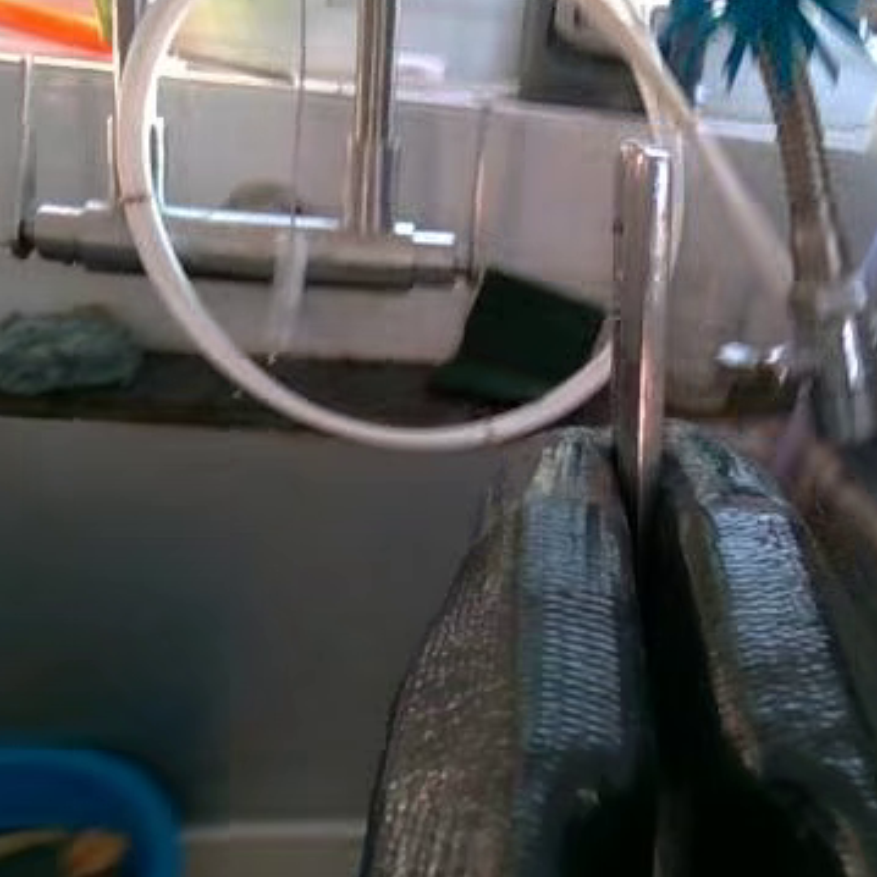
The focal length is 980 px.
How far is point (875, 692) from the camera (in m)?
0.06
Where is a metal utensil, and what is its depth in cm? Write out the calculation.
Position in the image: (641, 301)
Opposite edges: (635, 543), (645, 145)
Size in pixels = √((645 - 635)² + (543 - 145)²) = 398 px
True size ≈ 3.5 cm
Distance = focal length × true size / size in pixels = 980 × 3.5 / 398 = 8.6 cm
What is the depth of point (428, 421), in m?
0.43
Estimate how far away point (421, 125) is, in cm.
42.9
